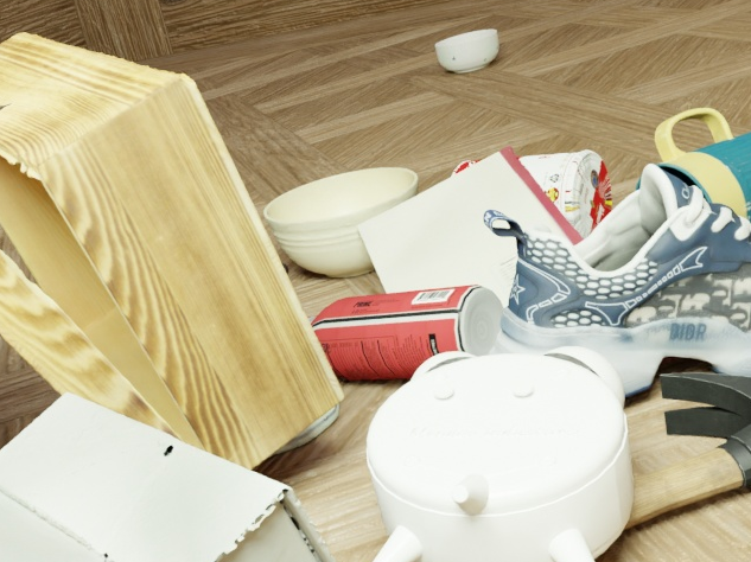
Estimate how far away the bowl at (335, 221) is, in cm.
104.9
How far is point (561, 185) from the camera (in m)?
0.91
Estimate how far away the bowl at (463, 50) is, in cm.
182.9
